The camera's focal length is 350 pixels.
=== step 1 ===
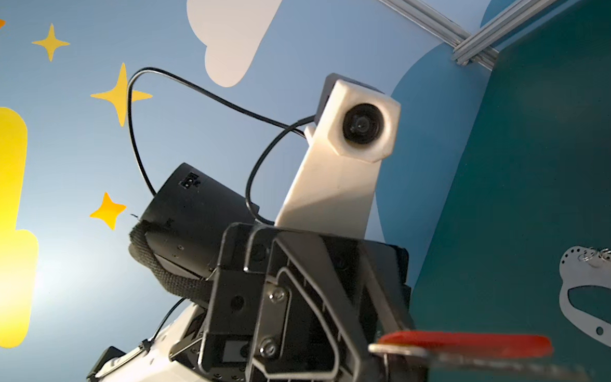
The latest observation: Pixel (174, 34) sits 772 mm from the camera.
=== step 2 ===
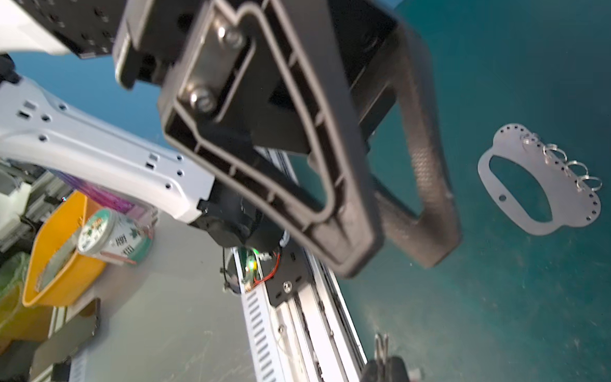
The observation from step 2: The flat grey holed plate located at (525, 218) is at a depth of 345 mm.
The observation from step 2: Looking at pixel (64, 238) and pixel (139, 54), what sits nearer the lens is pixel (139, 54).
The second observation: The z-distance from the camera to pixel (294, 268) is 512 mm.
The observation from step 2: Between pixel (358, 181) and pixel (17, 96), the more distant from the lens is pixel (17, 96).
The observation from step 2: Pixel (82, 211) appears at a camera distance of 994 mm.
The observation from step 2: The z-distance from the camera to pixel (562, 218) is 321 mm.
